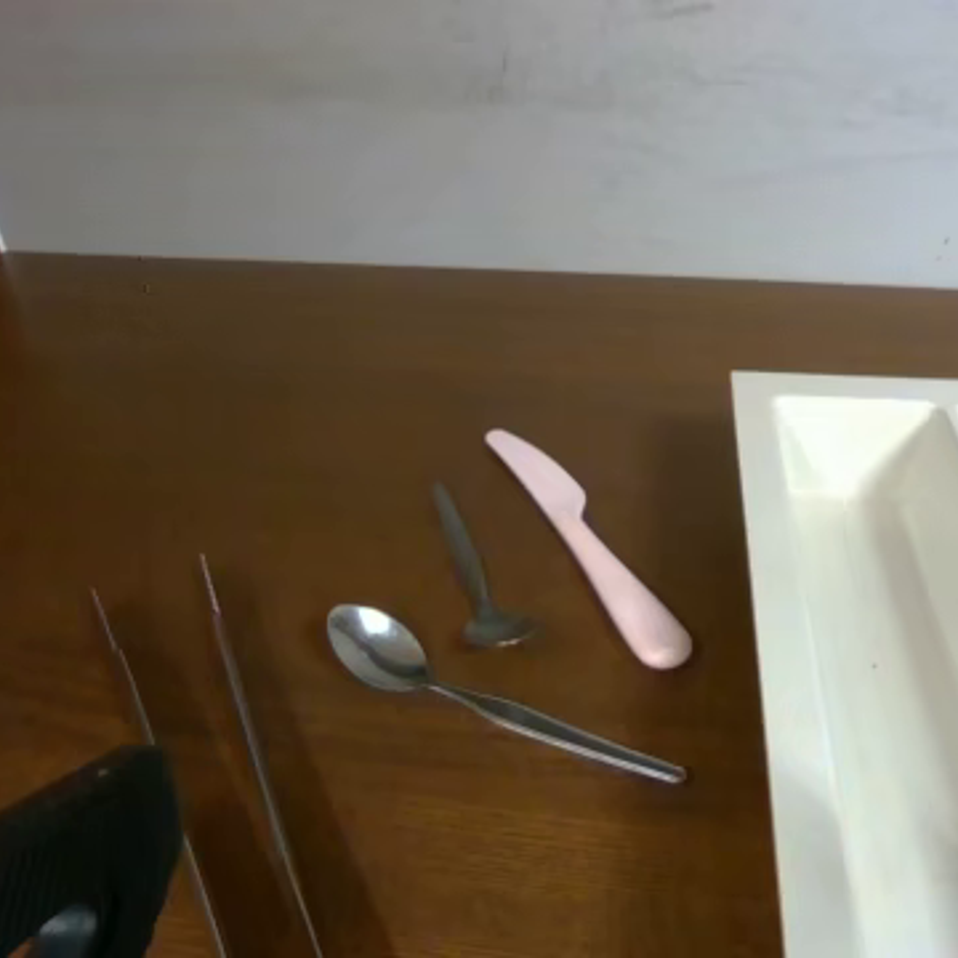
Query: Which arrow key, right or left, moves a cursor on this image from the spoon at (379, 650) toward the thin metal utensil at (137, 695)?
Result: left
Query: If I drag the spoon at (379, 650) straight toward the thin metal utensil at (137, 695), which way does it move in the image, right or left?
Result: left
